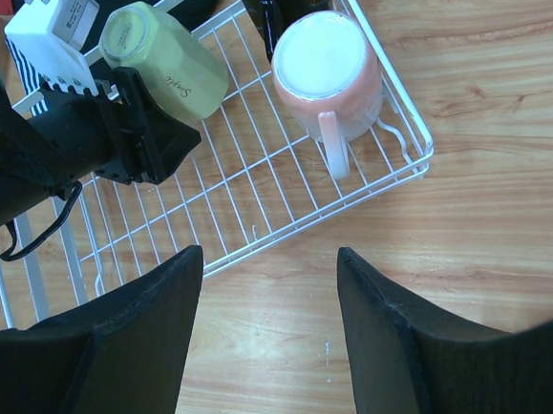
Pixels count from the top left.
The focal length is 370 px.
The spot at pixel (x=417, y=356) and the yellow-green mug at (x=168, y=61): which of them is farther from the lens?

My answer is the yellow-green mug at (x=168, y=61).

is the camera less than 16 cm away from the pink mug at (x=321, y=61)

no

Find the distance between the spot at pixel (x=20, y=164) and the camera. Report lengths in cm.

Approximately 24.4 cm.

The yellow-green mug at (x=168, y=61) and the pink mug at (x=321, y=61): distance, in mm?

They're about 129 mm apart.

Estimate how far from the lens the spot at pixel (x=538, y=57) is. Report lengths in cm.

Around 35.3 cm.

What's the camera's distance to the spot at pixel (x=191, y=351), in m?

Its depth is about 0.434 m.

